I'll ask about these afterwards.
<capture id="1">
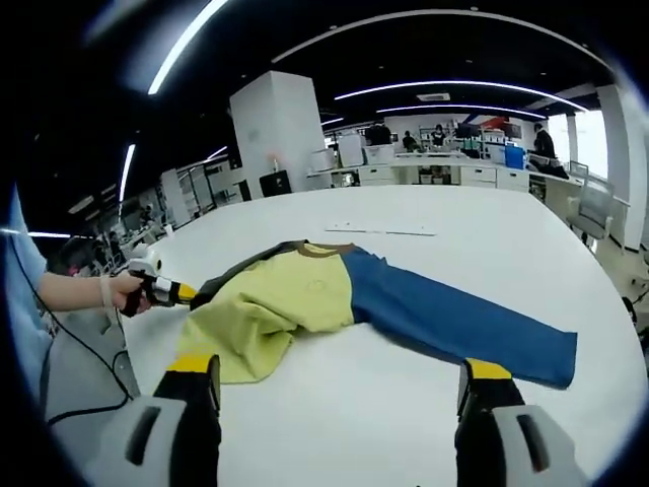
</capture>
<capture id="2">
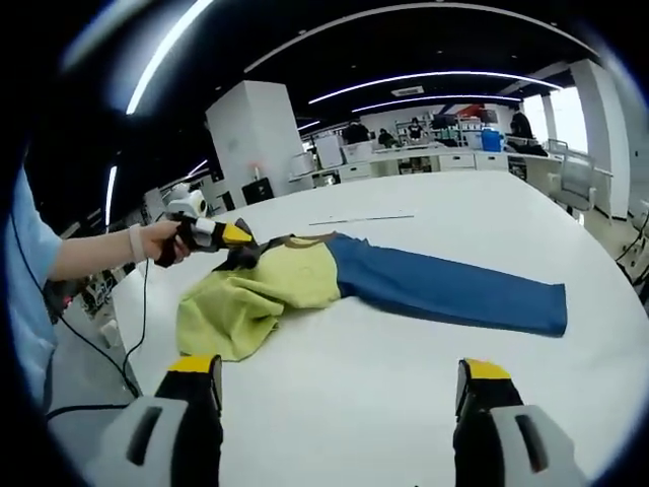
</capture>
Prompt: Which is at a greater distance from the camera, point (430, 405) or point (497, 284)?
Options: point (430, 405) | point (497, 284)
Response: point (497, 284)

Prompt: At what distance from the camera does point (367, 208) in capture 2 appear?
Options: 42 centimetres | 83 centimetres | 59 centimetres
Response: 59 centimetres

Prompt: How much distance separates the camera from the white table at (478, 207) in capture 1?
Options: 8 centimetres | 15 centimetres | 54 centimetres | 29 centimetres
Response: 54 centimetres

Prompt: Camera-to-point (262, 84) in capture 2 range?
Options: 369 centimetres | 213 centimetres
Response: 213 centimetres

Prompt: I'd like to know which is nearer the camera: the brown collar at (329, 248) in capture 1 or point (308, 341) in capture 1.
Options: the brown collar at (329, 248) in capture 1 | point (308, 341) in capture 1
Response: point (308, 341) in capture 1

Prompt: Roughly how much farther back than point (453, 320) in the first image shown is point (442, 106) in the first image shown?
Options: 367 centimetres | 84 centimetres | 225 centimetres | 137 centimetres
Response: 367 centimetres

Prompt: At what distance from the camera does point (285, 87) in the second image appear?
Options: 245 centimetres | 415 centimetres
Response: 245 centimetres

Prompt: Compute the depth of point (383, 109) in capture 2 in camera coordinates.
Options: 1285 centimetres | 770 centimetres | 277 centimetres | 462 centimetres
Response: 462 centimetres

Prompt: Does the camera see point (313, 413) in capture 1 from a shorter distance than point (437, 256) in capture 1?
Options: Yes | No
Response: Yes

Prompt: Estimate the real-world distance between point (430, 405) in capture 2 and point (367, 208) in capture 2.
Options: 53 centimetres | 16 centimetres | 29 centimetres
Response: 53 centimetres

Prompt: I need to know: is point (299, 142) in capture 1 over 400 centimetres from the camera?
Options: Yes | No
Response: No

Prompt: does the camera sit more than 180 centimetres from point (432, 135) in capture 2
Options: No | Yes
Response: Yes

